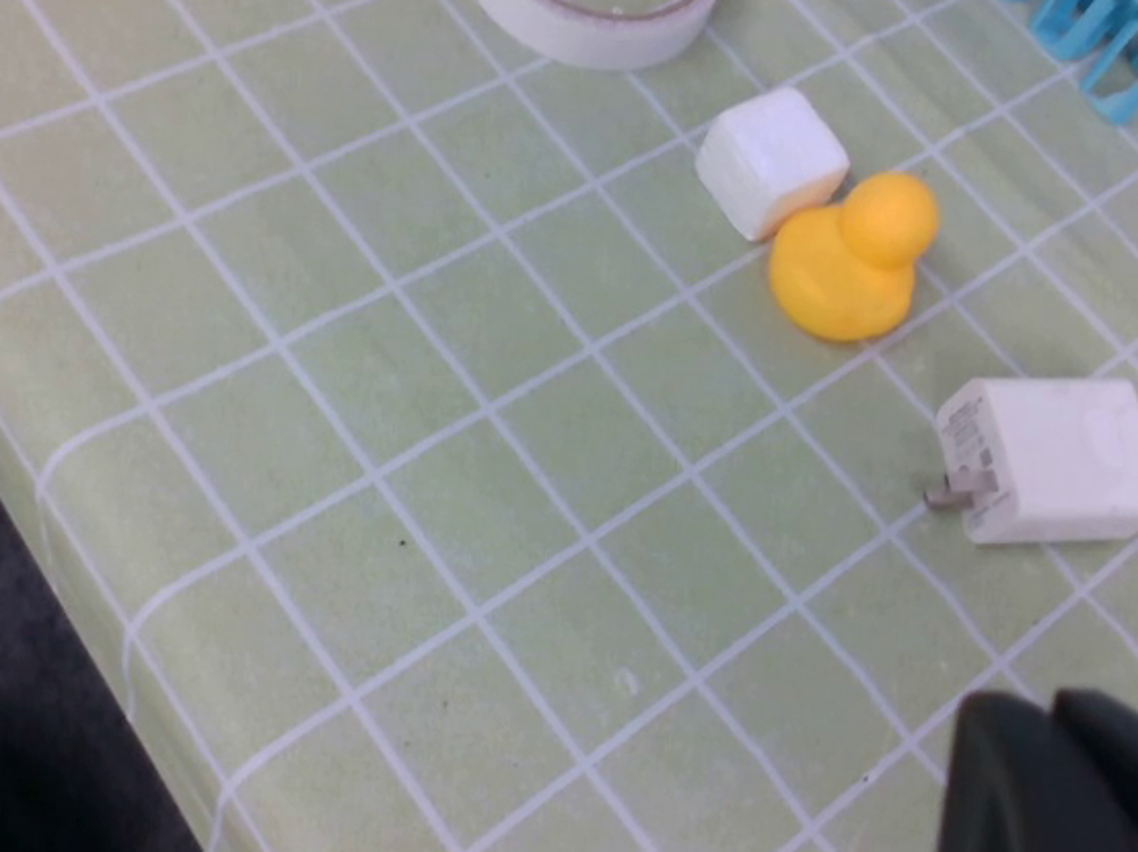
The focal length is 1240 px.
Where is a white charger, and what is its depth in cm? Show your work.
Pixel: (1054, 459)
Edges: (1050, 379), (1050, 542)
Size in pixels = 542 - 379 = 163 px
Physical size ≈ 5.0 cm
Depth = focal length * physical size / size in pixels = 1240 * 5.0 / 163 = 38.0 cm
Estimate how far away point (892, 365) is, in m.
0.413
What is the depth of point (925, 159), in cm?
45.9
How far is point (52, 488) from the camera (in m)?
0.335
